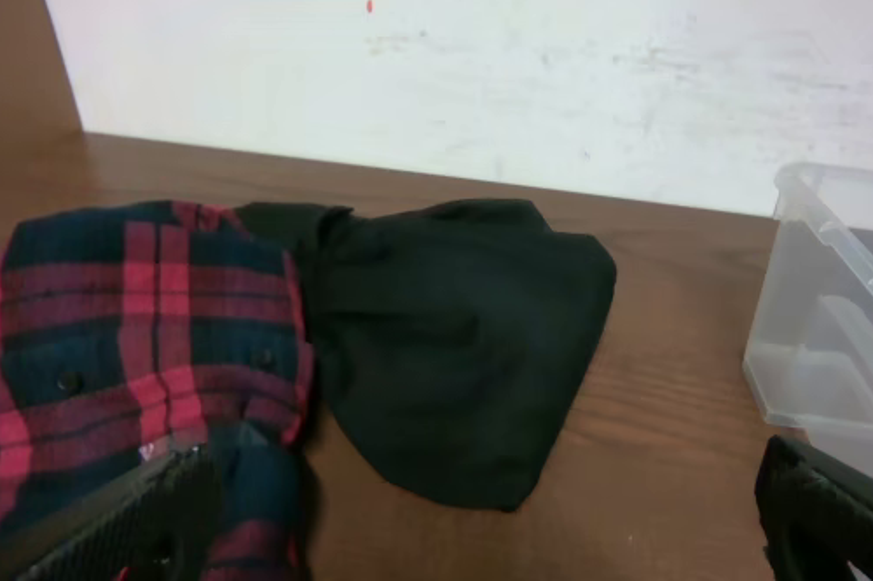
distance from fingertips to the plaid shirt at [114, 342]	21.5 centimeters.
